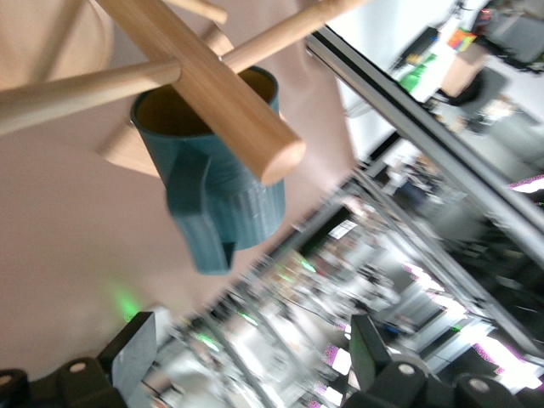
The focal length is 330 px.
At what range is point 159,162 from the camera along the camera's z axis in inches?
6.49

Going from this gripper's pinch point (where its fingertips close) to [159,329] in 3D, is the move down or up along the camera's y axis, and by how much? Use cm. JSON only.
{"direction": "down", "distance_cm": 37.2}

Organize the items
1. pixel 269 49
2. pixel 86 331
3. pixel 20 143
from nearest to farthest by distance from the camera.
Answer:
pixel 269 49 → pixel 20 143 → pixel 86 331

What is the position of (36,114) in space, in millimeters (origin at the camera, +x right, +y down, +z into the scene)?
(-71, -28, 97)

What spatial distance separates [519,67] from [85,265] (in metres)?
1.641

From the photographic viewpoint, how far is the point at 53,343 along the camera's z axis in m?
0.835

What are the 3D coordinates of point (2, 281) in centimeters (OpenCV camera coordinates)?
(-43.9, 12.0, 52.6)

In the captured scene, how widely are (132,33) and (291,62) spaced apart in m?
0.501

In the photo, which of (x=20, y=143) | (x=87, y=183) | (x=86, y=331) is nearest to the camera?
(x=20, y=143)

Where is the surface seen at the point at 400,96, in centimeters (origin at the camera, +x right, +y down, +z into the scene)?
(19.6, -17.3, 50.9)

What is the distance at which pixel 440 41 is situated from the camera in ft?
3.660

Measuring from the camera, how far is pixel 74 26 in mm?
311

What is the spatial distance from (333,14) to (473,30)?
147.0 centimetres

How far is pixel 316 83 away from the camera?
735 millimetres

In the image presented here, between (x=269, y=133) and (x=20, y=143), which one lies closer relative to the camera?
(x=269, y=133)

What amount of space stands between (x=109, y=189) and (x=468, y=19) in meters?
1.302

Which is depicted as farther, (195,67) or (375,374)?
(195,67)

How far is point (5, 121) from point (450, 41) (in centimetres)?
141.6

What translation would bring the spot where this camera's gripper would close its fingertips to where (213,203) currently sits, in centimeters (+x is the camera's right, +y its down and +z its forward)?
(-2.3, -6.4, 1.4)

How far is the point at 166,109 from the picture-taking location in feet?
0.565

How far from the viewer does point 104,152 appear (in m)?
0.468

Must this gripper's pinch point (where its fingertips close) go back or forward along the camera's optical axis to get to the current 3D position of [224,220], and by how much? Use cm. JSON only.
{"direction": "forward", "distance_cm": 2.4}

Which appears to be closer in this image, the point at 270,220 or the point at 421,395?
the point at 421,395

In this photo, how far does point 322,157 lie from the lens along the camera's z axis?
1199 mm

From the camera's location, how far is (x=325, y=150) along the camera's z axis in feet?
3.752

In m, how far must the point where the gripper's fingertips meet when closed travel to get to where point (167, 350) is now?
1.132

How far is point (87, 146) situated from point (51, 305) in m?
0.438
